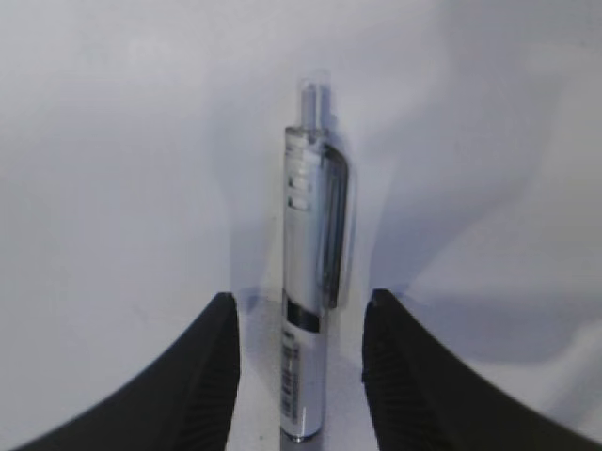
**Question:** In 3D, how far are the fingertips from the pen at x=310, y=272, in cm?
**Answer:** 1.1

